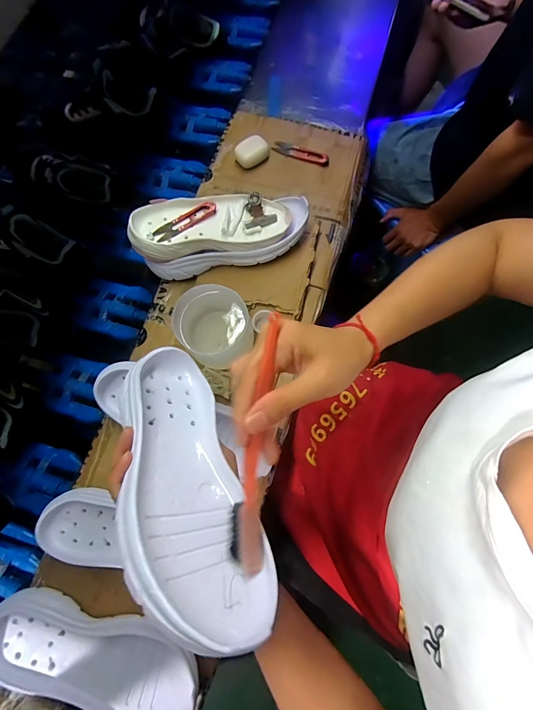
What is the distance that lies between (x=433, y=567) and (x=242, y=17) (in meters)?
1.080

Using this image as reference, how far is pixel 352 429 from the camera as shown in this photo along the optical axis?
48.8 cm

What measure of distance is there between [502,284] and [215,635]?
36.2cm

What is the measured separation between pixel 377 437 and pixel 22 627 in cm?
48.3

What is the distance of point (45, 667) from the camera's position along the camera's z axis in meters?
0.368

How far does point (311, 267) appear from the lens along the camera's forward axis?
50.6 centimetres

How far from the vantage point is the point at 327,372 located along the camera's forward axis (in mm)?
223

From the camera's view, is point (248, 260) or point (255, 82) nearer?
point (248, 260)

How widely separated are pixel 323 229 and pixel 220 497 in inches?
17.23

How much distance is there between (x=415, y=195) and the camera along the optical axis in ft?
2.478

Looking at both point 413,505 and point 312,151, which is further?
point 312,151

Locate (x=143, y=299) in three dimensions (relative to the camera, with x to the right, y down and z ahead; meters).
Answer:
(-0.211, -0.095, 0.568)

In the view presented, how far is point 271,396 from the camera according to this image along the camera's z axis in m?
0.220

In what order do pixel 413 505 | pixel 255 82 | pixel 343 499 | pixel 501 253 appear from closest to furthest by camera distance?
pixel 413 505 → pixel 501 253 → pixel 343 499 → pixel 255 82

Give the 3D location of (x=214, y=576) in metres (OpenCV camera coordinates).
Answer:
(-0.033, 0.142, 0.212)

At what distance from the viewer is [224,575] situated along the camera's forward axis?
0.704 feet

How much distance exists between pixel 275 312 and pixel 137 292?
0.836 feet

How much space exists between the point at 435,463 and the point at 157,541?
214 mm

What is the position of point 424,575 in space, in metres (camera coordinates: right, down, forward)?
(0.104, 0.146, 0.219)

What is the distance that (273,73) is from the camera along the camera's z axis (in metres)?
0.667

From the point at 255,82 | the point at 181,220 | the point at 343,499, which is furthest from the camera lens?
the point at 255,82

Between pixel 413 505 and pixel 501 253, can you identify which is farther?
pixel 501 253

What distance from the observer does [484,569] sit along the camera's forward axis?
0.661 feet
